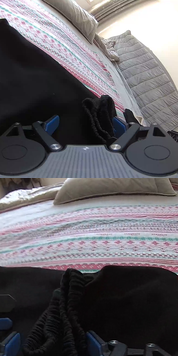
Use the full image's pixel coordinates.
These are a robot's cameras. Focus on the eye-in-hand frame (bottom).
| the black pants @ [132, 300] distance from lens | 165 millimeters |
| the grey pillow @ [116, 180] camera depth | 752 millimeters |
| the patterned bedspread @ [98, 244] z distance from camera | 366 millimeters |
